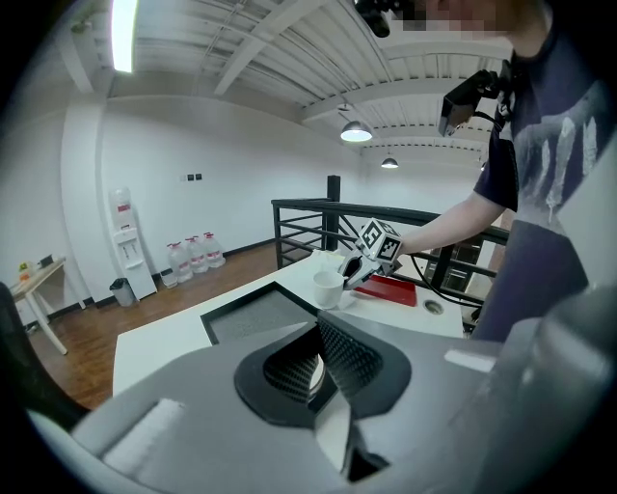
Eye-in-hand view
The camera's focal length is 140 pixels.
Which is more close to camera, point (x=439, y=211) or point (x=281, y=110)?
Point (x=281, y=110)
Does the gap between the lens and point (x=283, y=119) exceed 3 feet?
Yes
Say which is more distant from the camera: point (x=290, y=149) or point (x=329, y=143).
Point (x=329, y=143)
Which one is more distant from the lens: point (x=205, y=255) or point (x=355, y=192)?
Point (x=355, y=192)
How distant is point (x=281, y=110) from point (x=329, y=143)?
Around 5.2 feet
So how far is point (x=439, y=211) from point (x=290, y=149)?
Around 15.1 feet
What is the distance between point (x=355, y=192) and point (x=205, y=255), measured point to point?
Around 15.8 feet
